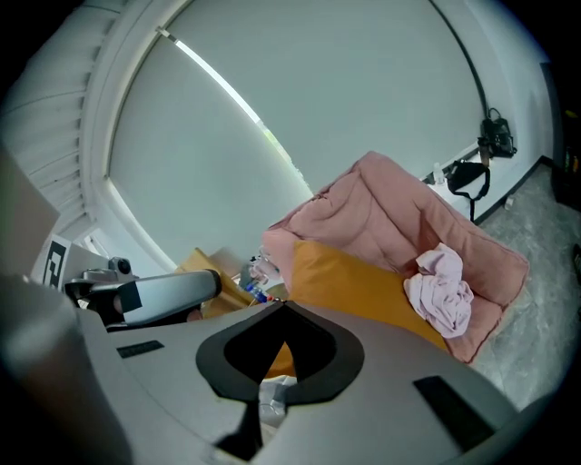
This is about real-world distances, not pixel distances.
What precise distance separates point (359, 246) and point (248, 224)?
0.78 metres

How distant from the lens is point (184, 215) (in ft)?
3.30

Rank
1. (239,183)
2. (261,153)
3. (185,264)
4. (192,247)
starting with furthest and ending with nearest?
(192,247) → (185,264) → (239,183) → (261,153)

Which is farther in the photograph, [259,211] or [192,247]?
[192,247]

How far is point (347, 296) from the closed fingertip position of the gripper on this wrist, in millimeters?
215

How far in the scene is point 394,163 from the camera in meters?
0.43

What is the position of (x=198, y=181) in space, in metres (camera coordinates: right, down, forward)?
(-0.653, -0.370, 0.834)

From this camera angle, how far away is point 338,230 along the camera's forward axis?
20.47 inches

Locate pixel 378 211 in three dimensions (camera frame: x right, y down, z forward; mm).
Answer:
(367, -92, 509)

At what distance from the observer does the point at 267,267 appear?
40.03 inches

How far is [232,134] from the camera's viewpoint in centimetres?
66.5

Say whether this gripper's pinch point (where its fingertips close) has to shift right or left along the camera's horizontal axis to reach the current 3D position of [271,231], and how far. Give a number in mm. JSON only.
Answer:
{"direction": "left", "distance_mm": 66}

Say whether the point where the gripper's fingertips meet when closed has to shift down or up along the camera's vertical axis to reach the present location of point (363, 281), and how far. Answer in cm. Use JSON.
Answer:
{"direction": "down", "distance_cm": 6.7}

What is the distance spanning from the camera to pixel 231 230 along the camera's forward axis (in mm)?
1046

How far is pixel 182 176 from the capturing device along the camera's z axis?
2.681ft

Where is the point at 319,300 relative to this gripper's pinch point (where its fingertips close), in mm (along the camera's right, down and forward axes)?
(66, 83, 151)

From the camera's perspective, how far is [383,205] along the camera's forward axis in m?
0.49

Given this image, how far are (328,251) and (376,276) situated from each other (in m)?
0.17

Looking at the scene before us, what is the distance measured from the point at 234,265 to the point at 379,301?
49.78 inches

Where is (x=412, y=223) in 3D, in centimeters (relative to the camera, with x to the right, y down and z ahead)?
(47.0, -3.6, 42.1)

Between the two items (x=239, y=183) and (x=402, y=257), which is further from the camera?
(x=239, y=183)

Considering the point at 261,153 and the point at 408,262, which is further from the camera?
the point at 261,153

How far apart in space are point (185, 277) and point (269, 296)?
0.77 meters

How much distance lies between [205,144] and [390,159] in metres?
1.01

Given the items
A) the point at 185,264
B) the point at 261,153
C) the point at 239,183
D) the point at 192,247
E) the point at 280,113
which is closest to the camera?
the point at 280,113

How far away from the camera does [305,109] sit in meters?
0.55

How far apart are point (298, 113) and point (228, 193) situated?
656 millimetres
